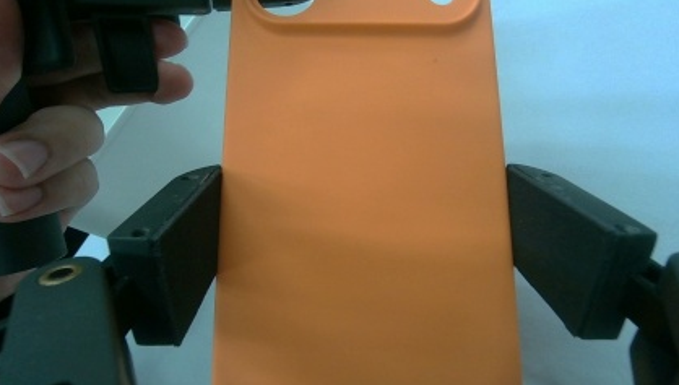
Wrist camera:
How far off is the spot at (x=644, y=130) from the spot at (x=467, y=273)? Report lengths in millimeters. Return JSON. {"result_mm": 110}
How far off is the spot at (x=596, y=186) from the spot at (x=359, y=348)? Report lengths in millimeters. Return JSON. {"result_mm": 115}
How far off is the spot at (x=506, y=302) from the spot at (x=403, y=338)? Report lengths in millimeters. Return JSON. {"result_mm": 26}
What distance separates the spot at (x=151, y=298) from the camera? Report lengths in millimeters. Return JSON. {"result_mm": 62}
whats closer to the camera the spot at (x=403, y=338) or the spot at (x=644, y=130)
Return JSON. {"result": "spot at (x=403, y=338)"}
